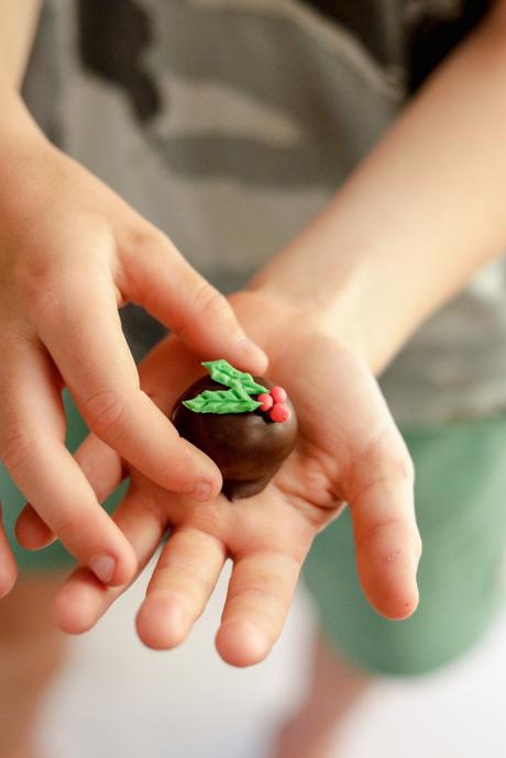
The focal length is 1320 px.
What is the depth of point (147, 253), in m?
0.300
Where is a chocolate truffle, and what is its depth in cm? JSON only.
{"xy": [238, 426], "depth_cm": 29.5}
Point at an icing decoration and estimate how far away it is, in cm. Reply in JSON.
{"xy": [229, 396], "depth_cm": 29.2}
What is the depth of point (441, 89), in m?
0.346
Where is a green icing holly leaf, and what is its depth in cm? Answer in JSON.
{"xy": [222, 402], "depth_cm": 29.2}
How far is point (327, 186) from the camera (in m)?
0.361
